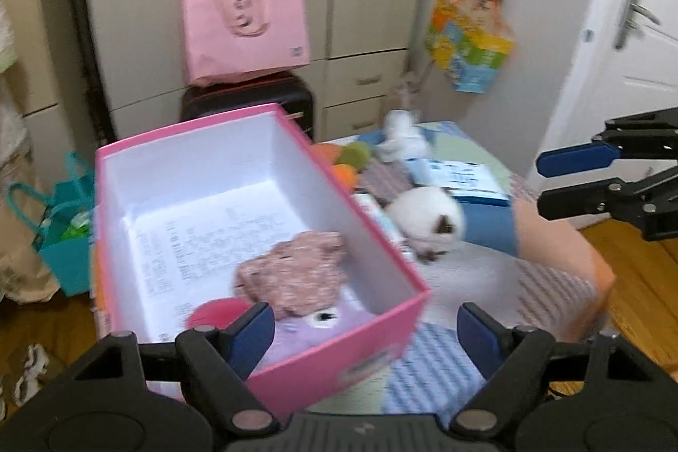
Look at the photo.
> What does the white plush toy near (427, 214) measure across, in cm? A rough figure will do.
6
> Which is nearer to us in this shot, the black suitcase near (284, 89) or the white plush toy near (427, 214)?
white plush toy
